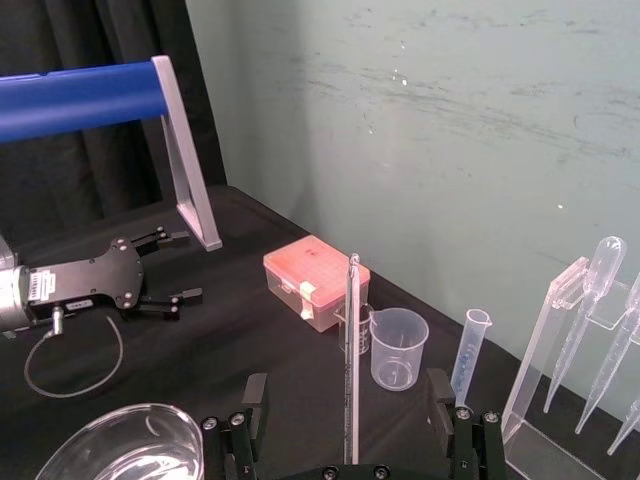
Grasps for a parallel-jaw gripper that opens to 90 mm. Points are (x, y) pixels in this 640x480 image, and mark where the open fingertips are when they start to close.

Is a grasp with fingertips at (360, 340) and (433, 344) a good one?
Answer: Yes

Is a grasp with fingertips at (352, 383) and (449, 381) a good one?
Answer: No

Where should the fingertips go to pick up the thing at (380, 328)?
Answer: [[357, 342], [436, 353]]

